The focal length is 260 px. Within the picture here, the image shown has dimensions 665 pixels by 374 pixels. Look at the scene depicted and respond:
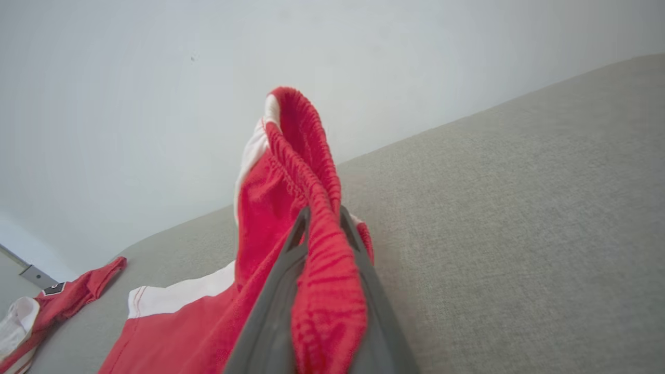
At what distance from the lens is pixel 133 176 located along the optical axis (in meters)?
0.65

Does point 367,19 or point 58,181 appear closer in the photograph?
point 367,19

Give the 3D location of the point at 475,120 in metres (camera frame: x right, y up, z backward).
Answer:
(0.179, 0.109, -0.321)

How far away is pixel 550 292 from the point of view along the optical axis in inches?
5.34

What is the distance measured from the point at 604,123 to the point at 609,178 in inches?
3.22

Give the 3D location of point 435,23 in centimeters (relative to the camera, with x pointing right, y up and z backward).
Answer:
(16.6, 30.1, -41.3)

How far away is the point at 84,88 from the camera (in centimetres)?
53.0

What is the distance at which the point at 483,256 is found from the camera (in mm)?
167

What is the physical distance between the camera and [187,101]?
0.53 metres

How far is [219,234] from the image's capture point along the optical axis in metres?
0.37

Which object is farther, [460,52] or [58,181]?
[58,181]

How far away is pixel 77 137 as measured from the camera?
602 mm

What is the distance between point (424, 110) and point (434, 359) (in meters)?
0.46

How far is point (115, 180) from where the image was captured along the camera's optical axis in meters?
0.66

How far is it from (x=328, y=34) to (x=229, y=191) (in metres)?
0.42

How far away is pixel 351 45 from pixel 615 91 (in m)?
0.36

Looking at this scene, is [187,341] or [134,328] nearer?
[187,341]
